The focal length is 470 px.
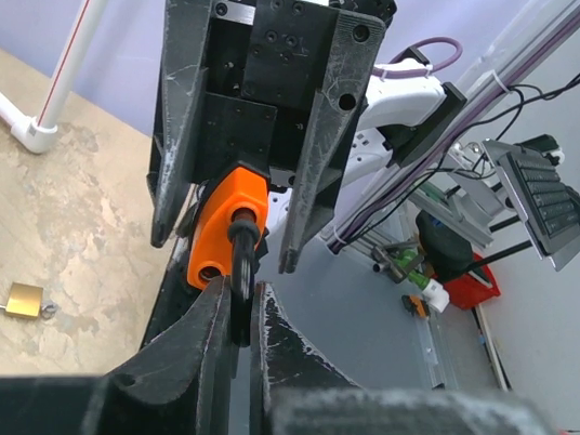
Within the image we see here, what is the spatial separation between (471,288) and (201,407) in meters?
3.114

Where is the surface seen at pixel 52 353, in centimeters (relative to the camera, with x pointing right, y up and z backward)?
(-24.4, -14.0, -46.6)

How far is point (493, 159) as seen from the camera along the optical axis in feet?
2.082

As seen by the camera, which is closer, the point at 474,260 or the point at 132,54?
the point at 132,54

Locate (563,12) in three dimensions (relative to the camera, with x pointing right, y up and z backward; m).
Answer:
(0.383, 0.288, -0.662)

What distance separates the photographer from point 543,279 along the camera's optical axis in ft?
9.175

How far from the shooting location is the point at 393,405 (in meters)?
0.033

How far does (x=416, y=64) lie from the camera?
543 mm

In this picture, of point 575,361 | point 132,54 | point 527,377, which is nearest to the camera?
point 132,54

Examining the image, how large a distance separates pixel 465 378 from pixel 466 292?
605 millimetres

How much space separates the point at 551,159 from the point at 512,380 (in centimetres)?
188.5

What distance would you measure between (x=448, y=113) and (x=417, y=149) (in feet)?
0.203

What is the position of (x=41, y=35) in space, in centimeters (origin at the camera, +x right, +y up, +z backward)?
(-40.3, 29.5, -72.6)

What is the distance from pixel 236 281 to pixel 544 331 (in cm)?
296.7

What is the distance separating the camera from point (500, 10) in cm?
74.8

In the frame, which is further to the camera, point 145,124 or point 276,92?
point 145,124

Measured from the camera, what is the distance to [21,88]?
27.13 inches

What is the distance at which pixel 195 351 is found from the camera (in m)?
0.087

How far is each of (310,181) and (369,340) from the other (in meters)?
0.658

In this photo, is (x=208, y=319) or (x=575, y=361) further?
(x=575, y=361)

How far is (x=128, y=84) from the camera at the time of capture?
0.776m

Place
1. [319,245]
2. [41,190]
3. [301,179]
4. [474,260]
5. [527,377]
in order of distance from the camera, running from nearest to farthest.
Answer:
1. [301,179]
2. [41,190]
3. [319,245]
4. [474,260]
5. [527,377]

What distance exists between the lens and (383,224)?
1.131 metres
